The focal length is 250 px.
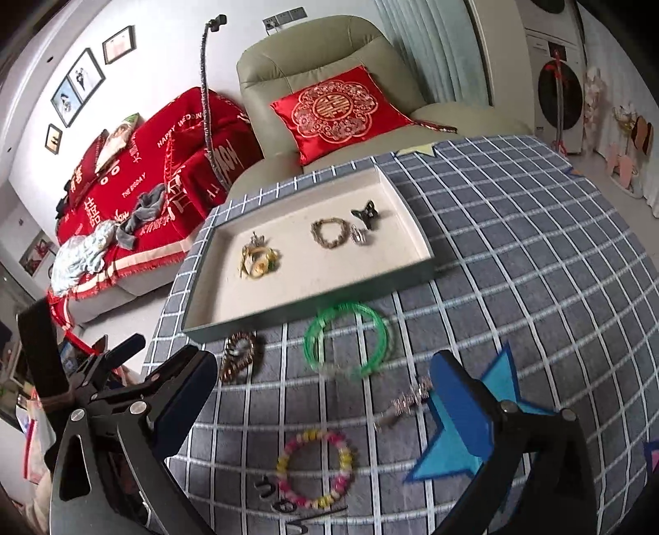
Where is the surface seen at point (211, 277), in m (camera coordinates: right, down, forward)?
(-0.167, -0.005, 0.355)

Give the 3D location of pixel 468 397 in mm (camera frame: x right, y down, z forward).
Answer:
(51, 41, 71)

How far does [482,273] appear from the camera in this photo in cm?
21.6

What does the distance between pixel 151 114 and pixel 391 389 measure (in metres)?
2.084

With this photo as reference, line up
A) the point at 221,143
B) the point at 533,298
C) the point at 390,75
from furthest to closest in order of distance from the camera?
the point at 221,143 → the point at 390,75 → the point at 533,298

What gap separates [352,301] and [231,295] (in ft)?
0.557

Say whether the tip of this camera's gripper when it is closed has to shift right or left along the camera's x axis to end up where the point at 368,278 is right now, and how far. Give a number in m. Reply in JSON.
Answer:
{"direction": "right", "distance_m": 0.039}

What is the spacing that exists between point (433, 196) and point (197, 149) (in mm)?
1085

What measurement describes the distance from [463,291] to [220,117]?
4.973 feet

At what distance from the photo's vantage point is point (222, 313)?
0.306 meters

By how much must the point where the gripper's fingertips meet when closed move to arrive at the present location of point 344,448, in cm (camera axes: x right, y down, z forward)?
(1.5, 8.9, 3.1)

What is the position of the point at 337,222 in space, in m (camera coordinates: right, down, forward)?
(0.020, -0.078, 0.329)

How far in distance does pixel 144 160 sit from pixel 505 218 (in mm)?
1849

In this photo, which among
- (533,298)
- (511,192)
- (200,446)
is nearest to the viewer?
(533,298)

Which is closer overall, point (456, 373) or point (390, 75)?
point (456, 373)

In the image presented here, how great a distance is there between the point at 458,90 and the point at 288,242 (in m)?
0.997

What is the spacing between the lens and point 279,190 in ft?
1.558

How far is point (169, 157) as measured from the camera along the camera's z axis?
0.860 meters

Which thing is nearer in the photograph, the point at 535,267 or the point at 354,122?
the point at 535,267

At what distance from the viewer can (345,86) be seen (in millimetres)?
737

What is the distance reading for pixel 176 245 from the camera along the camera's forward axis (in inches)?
38.43

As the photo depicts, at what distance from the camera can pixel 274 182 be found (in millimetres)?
671

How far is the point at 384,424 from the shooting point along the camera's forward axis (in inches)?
6.62

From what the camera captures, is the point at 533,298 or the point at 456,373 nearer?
the point at 456,373

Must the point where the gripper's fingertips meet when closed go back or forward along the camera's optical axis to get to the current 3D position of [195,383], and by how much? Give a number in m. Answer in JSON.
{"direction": "back", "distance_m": 0.044}

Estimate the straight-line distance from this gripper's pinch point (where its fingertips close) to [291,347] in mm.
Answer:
123

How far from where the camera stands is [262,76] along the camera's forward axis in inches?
32.82
